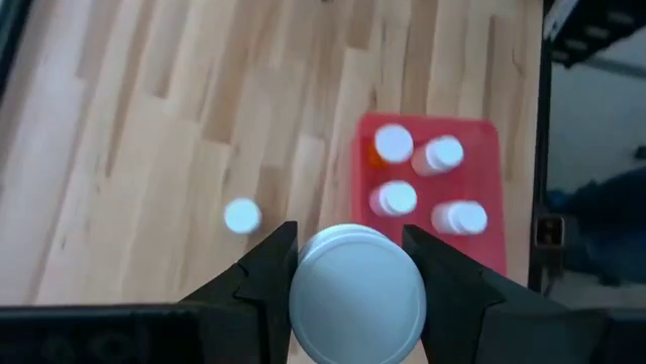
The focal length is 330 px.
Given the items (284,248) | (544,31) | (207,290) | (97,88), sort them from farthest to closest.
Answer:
(544,31)
(97,88)
(284,248)
(207,290)

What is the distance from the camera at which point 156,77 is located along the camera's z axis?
426 mm

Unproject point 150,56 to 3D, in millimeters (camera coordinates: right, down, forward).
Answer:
(-231, -170, 428)

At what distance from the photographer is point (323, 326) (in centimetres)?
8.3

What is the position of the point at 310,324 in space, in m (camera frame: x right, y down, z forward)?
(-0.004, 0.035, 0.082)

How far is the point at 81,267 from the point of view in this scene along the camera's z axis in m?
0.382

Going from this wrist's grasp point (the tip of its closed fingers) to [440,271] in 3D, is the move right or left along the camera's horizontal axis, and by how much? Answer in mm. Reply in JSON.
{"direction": "right", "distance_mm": 17}

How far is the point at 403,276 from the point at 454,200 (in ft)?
1.375

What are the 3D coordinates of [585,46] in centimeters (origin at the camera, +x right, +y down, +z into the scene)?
(54.6, -29.1, 67.8)

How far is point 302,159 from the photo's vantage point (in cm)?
44.3

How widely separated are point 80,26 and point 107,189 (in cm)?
21.6

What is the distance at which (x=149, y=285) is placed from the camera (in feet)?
1.286

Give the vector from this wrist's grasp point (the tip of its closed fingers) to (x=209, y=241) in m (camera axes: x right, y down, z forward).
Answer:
(-0.156, 0.051, 0.300)

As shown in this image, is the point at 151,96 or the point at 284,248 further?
the point at 151,96

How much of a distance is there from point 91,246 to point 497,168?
20.06 inches

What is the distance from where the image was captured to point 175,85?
1.406ft

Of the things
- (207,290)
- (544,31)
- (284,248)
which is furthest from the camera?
(544,31)

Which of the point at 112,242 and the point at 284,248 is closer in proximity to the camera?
the point at 284,248

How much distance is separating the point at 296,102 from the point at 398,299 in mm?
399

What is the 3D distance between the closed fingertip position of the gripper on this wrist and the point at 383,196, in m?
0.291

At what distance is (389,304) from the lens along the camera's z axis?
84 mm

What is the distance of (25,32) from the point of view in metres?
0.406

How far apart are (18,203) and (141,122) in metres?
0.165

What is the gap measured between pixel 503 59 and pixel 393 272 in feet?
1.818

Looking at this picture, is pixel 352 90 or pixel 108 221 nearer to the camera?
pixel 108 221

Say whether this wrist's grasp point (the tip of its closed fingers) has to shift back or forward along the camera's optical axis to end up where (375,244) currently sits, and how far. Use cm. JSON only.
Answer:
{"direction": "back", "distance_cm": 2.4}

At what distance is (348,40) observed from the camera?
1.564 ft
